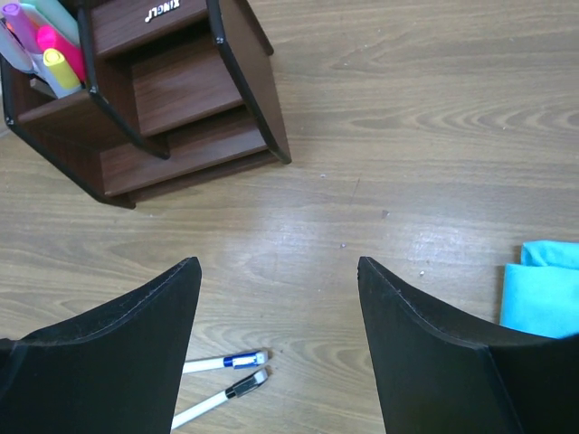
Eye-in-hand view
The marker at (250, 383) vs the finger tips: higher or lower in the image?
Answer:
Lower.
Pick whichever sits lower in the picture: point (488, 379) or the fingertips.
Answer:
Point (488, 379).
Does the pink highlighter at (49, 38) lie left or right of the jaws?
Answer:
Left.
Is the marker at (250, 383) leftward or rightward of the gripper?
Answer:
Left.
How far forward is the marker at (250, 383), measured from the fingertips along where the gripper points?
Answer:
0.8 cm.
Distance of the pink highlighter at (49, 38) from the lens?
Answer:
23.6 cm.
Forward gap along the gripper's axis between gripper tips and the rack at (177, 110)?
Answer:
16.8 cm.
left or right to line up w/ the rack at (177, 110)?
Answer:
Left.
